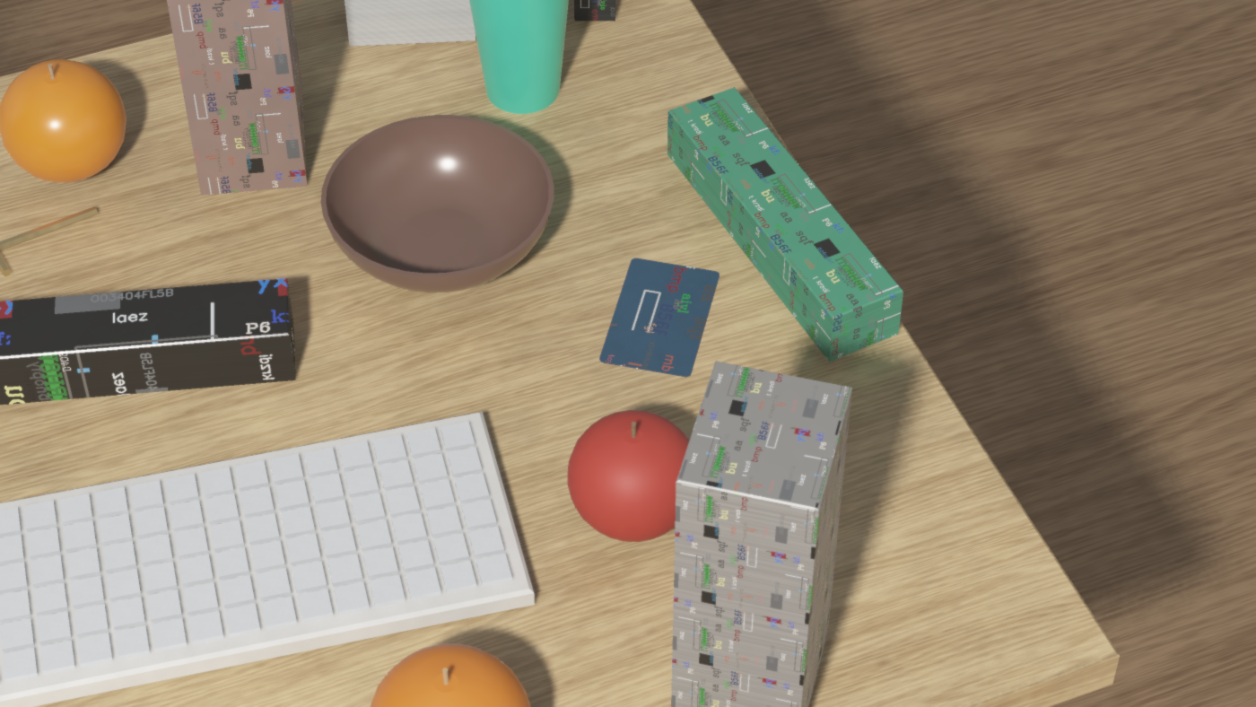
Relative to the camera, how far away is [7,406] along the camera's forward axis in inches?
55.71

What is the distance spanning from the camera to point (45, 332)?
1.400m

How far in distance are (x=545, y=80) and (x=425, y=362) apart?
8.84 inches

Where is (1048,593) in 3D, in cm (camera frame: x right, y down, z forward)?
(22.3, 12.7, 132.7)

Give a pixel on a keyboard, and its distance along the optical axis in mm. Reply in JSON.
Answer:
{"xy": [253, 560], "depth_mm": 1320}

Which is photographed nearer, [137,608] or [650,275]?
[137,608]

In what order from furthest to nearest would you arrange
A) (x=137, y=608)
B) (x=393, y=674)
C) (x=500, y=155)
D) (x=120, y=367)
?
(x=500, y=155) → (x=120, y=367) → (x=137, y=608) → (x=393, y=674)

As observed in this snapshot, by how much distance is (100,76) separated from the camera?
151.4 centimetres

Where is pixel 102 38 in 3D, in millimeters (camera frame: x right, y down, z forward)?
(-555, -333, 2648)

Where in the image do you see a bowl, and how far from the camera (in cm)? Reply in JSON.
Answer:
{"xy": [438, 202], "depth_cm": 152.0}

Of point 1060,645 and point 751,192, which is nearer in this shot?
point 1060,645

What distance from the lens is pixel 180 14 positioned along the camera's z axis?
4.676ft

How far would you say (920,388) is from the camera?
1.425 metres

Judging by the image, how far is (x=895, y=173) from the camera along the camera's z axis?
2509 mm

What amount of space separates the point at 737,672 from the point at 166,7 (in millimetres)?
1644

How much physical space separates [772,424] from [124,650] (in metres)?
0.369

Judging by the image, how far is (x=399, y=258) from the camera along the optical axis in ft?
4.883

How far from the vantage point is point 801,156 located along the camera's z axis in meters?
2.525

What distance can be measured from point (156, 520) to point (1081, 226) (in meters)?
1.336
